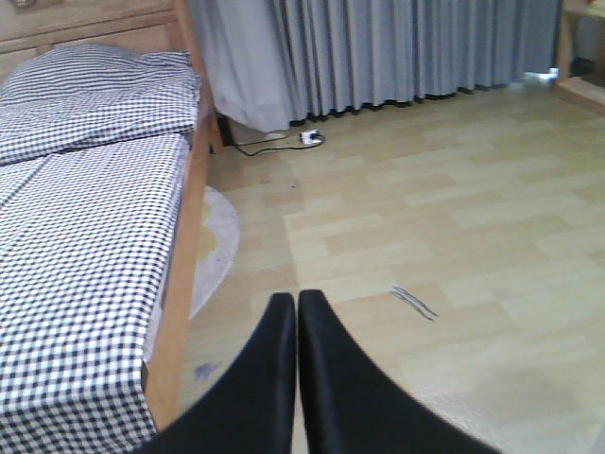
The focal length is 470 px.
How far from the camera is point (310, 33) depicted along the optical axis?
2.691 meters

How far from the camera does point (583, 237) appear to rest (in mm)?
1595

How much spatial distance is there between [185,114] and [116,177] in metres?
0.428

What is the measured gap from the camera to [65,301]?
89.6 cm

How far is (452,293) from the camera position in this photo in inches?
57.33

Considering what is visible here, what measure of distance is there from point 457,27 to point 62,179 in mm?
2361

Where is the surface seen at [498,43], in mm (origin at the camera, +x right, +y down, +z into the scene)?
(1246, -987, 2859)

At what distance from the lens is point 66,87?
7.001 ft

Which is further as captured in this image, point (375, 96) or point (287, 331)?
point (375, 96)

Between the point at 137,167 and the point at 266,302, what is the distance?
1.936 ft

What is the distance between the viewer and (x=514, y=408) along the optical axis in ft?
3.606

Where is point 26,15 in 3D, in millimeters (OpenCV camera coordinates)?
(-1295, -934, 2301)

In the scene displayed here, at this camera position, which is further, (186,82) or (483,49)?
(483,49)

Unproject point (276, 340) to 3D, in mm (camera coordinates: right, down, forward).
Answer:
(-3, 26, 91)

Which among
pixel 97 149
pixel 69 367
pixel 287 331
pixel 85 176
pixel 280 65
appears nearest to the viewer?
pixel 287 331

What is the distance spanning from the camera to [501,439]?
103.9 centimetres

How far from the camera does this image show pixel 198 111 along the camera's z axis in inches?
76.36

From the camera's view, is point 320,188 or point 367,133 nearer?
point 320,188

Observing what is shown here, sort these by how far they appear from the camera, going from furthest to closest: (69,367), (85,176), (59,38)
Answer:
(59,38) → (85,176) → (69,367)

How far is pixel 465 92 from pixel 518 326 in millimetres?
2093

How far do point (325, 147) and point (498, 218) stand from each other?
3.583ft

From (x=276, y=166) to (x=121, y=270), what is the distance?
5.209ft

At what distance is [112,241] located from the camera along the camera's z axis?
105.9cm
